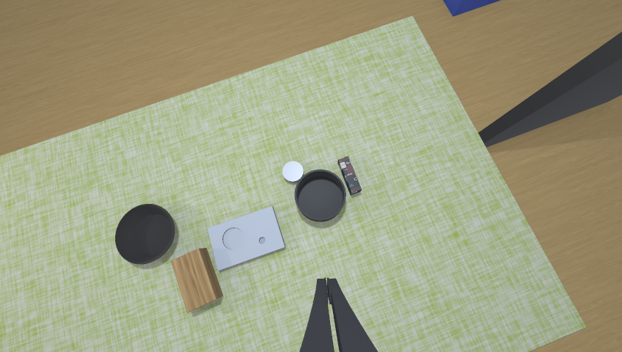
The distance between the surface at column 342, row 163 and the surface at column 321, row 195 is 67 millimetres.
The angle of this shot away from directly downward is 14°.
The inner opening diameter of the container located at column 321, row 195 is 79 millimetres.
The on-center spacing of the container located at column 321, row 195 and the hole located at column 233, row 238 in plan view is 163 millimetres.
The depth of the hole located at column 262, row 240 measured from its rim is 5 millimetres.
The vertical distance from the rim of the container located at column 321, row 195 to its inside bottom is 33 millimetres.
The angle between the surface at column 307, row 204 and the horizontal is 0°.
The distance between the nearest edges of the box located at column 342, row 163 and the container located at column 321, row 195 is 9 millimetres.
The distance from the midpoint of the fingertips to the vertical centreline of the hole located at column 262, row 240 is 103 millimetres.
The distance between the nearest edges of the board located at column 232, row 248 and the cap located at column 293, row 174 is 52 millimetres.
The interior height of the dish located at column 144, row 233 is 23 millimetres.
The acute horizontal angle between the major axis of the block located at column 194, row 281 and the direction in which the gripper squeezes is 66°.
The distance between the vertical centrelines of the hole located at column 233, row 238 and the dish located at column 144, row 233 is 144 millimetres.
